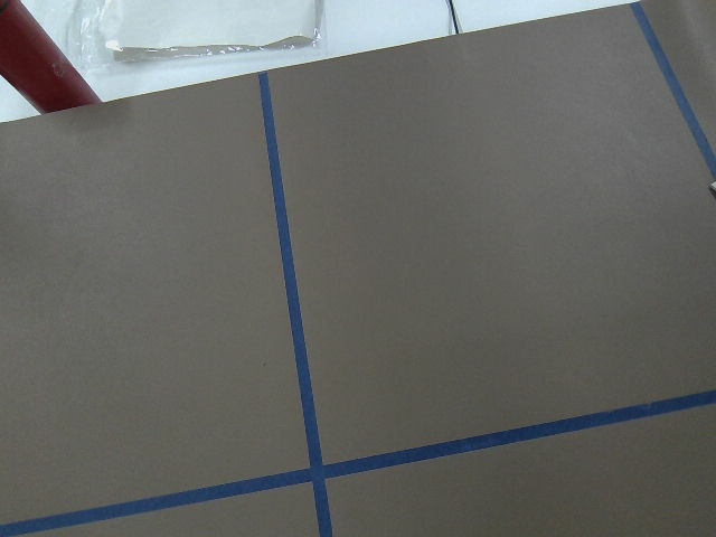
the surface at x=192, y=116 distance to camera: 53.6 cm.
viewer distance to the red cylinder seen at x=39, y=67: 53.8 cm.
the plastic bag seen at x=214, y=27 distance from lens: 70.0 cm.
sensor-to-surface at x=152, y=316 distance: 46.7 cm.
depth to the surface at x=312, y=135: 51.9 cm.
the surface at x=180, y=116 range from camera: 53.7 cm.
